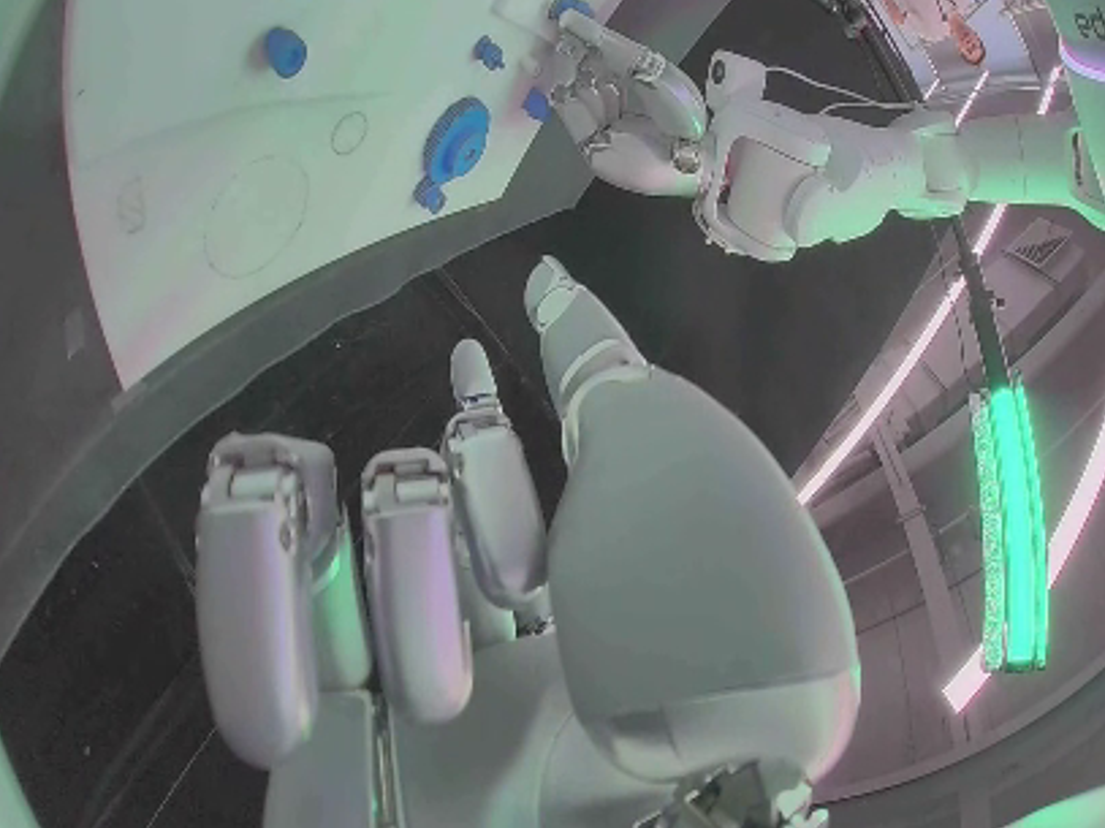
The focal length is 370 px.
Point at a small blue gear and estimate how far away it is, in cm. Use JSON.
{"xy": [460, 137], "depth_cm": 23.1}
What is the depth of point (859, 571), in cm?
204.2
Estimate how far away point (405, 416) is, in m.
0.805
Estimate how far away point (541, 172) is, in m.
0.480
